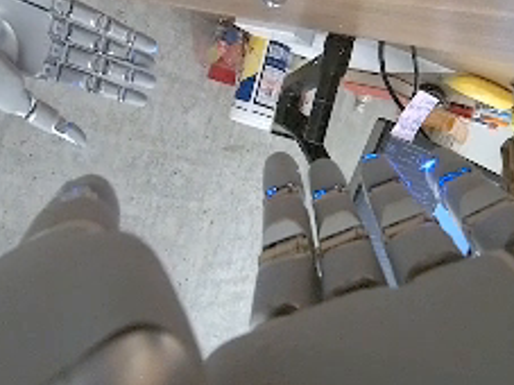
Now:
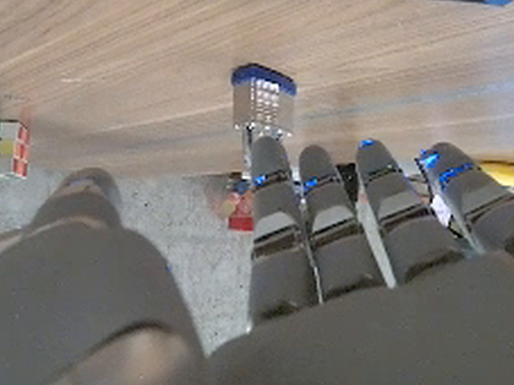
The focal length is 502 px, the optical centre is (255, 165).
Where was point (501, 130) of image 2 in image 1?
[502, 31]
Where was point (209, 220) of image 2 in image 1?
[190, 63]
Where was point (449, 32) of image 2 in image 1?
out of view
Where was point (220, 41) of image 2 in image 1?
out of view
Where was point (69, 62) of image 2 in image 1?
out of view
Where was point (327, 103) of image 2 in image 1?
out of view
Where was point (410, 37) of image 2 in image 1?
out of view
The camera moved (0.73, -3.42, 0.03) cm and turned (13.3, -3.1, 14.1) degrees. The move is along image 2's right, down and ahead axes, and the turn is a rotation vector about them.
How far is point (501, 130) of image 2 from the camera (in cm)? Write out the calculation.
Same point in image 1: (502, 31)
Lens distortion: small, but non-square pixels can throw off triangulation
Depth ≈ 51.3 cm
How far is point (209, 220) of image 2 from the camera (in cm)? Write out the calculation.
Same point in image 1: (190, 63)
Lens distortion: small, but non-square pixels can throw off triangulation
Depth ≈ 133.9 cm
